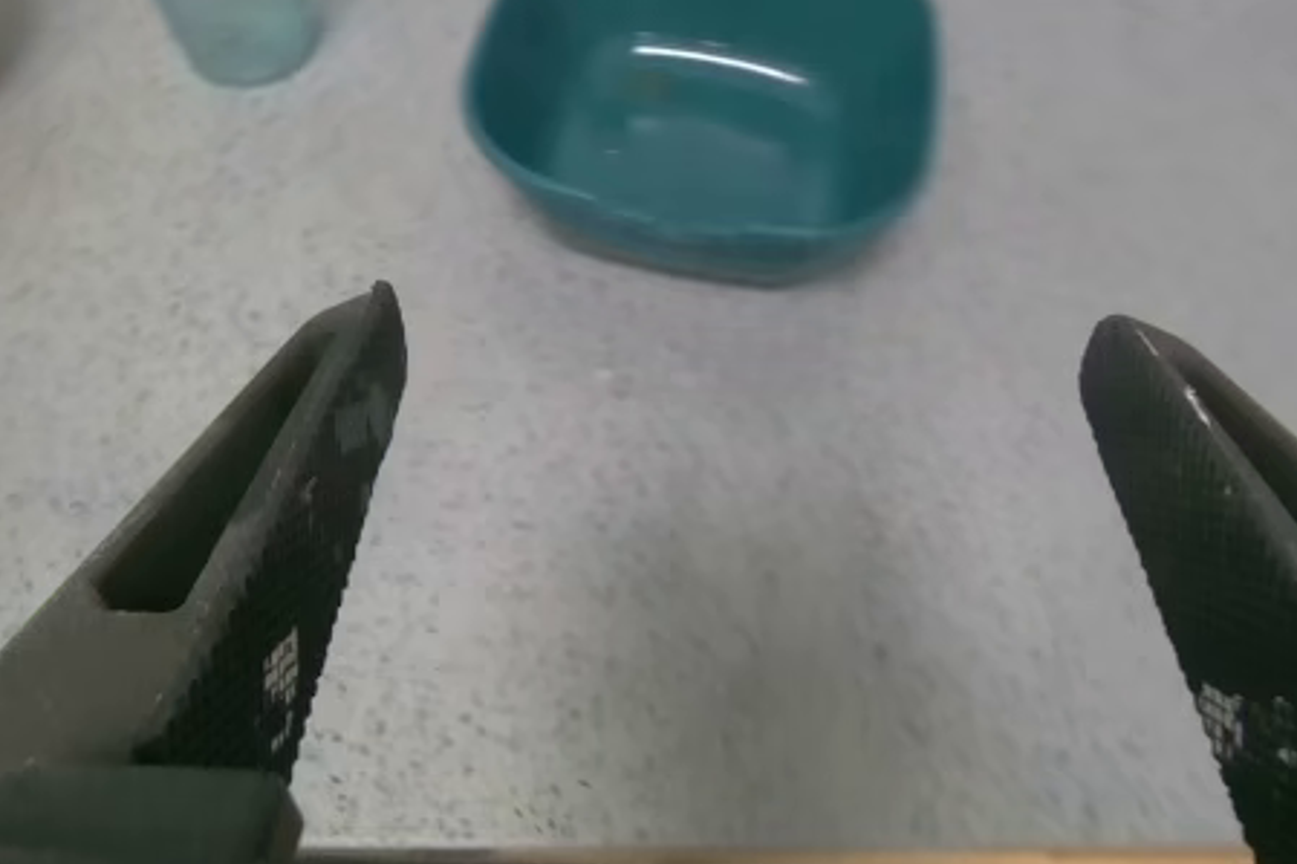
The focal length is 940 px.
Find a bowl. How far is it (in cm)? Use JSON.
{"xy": [700, 79], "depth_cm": 52.8}
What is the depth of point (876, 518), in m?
0.405
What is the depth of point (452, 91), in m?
0.518
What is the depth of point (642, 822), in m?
0.338
